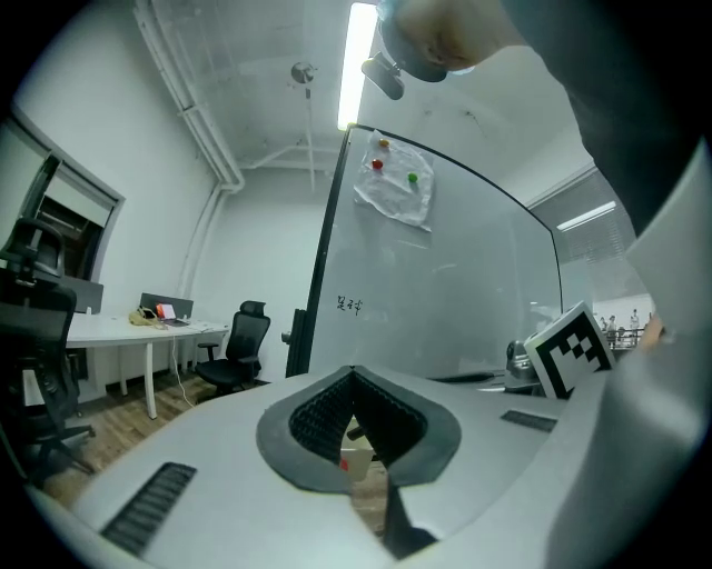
### From where the camera stands, is pixel (241, 376) or pixel (229, 149) closer?
Options: pixel (229, 149) | pixel (241, 376)
pixel (241, 376)

### Depth of pixel (286, 158) from the viewer?
Options: 2.27 meters | 5.11 meters | 3.41 meters
2.27 meters

### how much farther is pixel (244, 237) compared to pixel (325, 232)
Options: 1.81 meters | 3.67 meters
1.81 meters

### Measure pixel (229, 149) to pixel (286, 158), straight line.
Options: 0.26 meters | 0.48 meters | 1.70 meters | 0.90 meters
0.90 meters

### I wonder if pixel (463, 213) is further away from the camera than pixel (303, 165).
Options: No | Yes
No

### If you stretched a string from pixel (244, 237) straight to pixel (303, 165), how long would it be?
Options: 1.50 meters | 2.26 meters
1.50 meters

